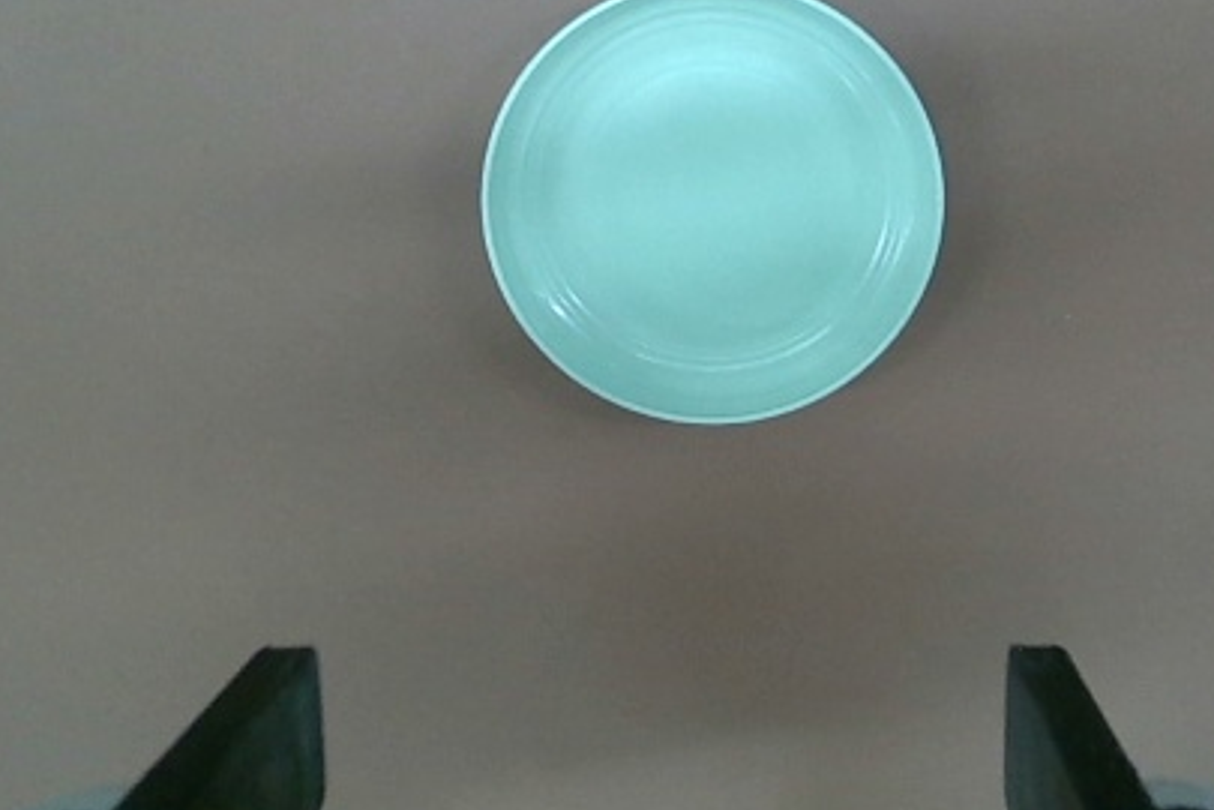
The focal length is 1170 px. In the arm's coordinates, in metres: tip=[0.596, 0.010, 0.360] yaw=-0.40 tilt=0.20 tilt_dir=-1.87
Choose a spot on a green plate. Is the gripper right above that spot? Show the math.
Green plate: pixel (714, 199)
Spot straight below the gripper: (698, 138)
Error right in the image ≈ 0.006 m
Error up in the image ≈ -0.028 m
Image right, in the arm's axes = (cos(yaw), sin(yaw)) = (cos(-0.40), sin(-0.40)) = (0.921, -0.389)
Image up, in the arm's axes = (-sin(yaw), cos(yaw)) = (0.389, 0.921)
Move = error right × image right + error up × image up = 0.006 × (0.921, -0.389) + (-0.028) × (0.389, 0.921) = (-0.005, -0.028) m
New position = tip + move = (0.596, 0.010) + (-0.005, -0.028) = (0.591, -0.018) m
Length of the move = √((-0.005)² + (-0.028)²) = 0.028 m
Lined up (within 0.02 m)? 0.028 ≥ 0.02, so no
